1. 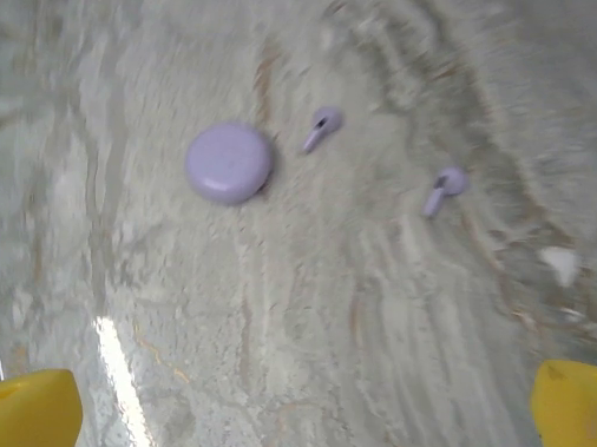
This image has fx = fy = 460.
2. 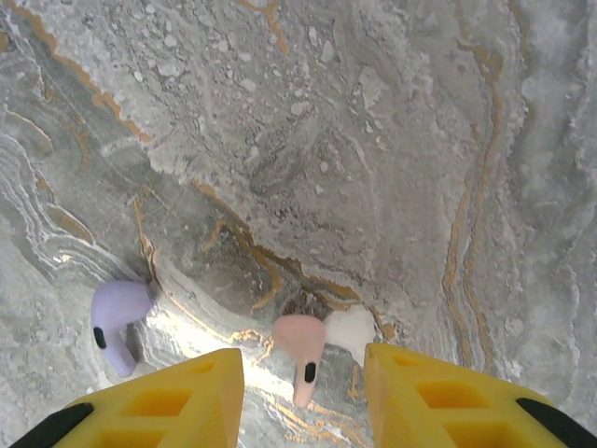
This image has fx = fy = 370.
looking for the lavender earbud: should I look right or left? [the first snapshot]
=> right
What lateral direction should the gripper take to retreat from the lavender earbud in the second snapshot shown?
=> right
